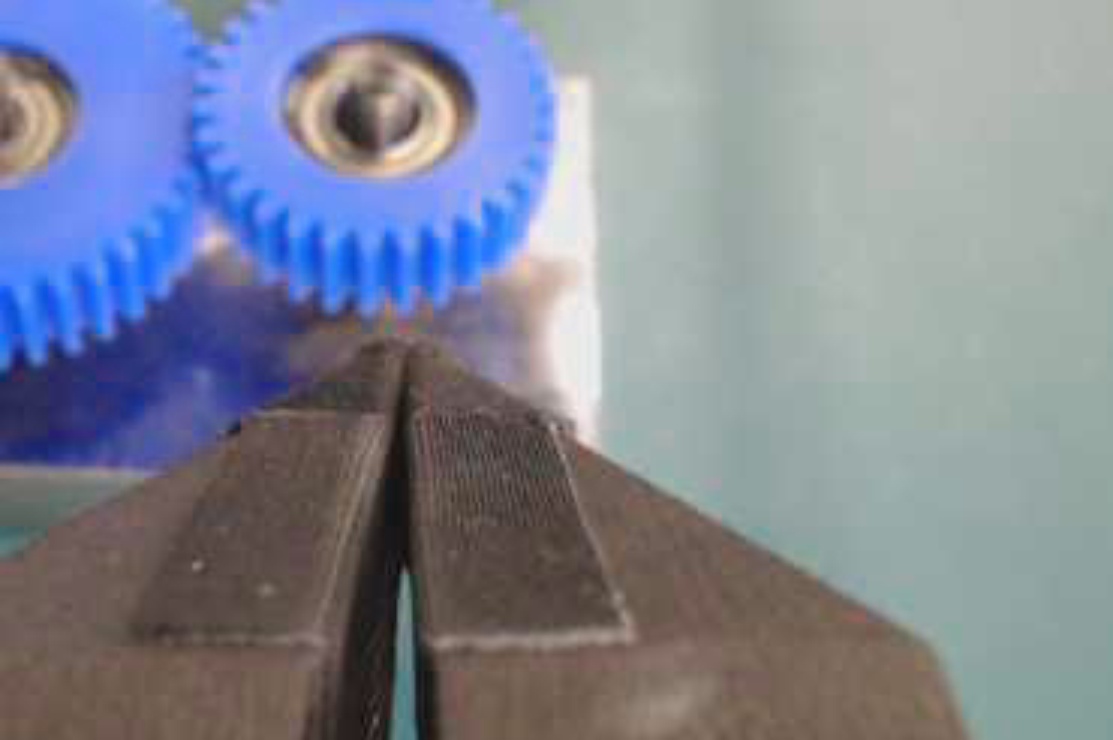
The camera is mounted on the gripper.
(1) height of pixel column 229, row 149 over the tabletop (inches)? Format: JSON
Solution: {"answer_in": 2.7}
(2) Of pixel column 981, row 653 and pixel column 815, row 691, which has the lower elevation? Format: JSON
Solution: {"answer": "pixel column 981, row 653"}
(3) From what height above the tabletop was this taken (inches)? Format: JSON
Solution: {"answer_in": 12.6}
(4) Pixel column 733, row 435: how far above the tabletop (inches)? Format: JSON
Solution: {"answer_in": 0.0}
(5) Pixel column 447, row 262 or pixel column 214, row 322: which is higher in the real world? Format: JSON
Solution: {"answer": "pixel column 447, row 262"}
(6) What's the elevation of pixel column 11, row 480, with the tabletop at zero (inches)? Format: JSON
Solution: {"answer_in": 0.6}
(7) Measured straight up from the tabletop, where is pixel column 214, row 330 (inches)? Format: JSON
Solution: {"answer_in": 0.7}
